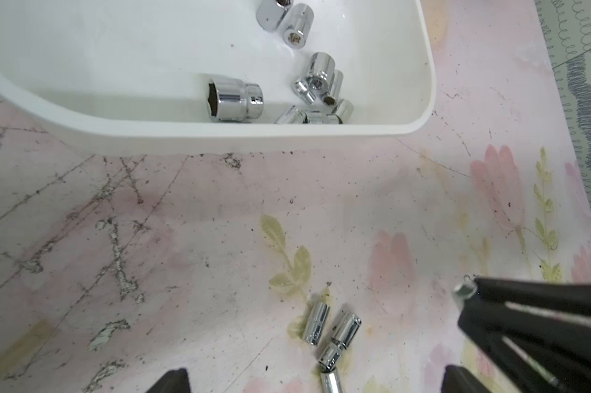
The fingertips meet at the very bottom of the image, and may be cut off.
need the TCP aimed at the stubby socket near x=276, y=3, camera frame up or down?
Up, as the camera sees it.
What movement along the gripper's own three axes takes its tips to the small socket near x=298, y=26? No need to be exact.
The small socket near x=298, y=26 is 0.01 m left, 0.10 m up and 0.20 m forward.
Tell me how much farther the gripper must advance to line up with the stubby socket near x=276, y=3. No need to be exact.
Around 0.19 m to go.
